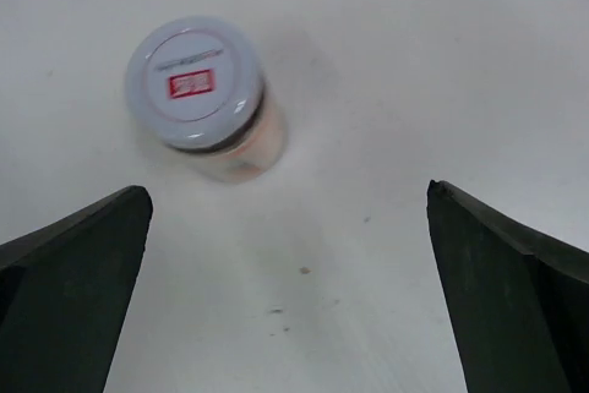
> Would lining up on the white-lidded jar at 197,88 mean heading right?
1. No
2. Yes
1.
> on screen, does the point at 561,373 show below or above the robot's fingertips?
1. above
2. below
2.
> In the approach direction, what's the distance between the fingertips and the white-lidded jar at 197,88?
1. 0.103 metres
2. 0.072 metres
2.
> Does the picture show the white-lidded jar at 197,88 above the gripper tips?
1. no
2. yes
2.
